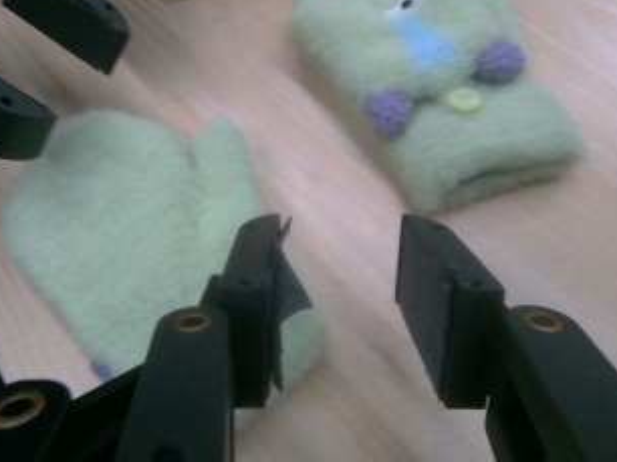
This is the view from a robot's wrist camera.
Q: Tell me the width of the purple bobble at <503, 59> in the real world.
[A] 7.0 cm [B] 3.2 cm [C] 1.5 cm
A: C
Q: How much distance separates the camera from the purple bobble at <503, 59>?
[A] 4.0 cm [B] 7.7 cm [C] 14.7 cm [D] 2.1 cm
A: C
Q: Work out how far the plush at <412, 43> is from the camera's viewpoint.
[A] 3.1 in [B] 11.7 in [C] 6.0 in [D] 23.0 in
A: C
